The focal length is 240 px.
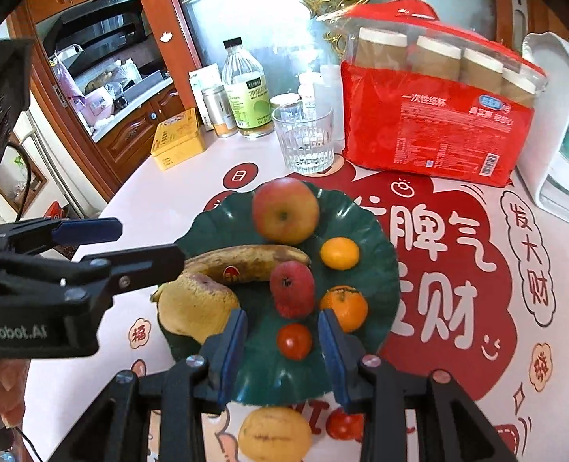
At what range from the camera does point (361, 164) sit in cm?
32.2

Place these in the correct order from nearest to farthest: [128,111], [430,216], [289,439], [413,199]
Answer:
[289,439], [430,216], [413,199], [128,111]

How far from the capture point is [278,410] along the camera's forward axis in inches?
5.26

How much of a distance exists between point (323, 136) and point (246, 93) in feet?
0.554

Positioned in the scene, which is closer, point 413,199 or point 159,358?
point 159,358

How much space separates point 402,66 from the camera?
0.192 metres

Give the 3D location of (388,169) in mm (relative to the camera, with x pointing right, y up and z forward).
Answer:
(144, 88, 309)

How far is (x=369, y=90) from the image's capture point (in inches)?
8.91

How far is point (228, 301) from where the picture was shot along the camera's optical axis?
17.9 cm

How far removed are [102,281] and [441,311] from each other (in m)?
0.256

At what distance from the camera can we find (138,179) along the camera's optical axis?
1.444ft

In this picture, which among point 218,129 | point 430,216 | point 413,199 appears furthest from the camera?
point 218,129

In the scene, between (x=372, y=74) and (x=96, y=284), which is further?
(x=372, y=74)

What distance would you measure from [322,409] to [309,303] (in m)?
0.093

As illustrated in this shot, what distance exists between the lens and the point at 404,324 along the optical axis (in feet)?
0.622

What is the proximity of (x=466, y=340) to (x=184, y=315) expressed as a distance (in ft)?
0.829

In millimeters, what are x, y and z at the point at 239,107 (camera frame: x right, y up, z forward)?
(-78, 219, 379)

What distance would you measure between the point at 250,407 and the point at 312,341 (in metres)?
0.082

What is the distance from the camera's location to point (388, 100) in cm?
22.6

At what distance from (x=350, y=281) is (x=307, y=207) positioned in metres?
0.080

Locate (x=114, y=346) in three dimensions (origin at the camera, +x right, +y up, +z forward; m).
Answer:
(-0.210, -0.137, 0.217)

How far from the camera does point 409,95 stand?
212 mm

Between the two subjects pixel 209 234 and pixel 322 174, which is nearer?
pixel 209 234
